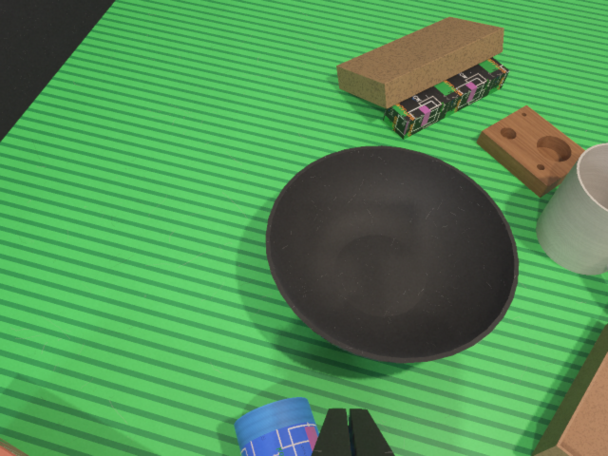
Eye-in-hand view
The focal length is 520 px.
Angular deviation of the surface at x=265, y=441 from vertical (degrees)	68°
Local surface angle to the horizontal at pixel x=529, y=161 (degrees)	0°
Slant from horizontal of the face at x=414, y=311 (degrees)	8°
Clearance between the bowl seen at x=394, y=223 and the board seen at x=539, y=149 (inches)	3 inches
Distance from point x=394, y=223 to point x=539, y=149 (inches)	7 inches
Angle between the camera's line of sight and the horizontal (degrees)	56°
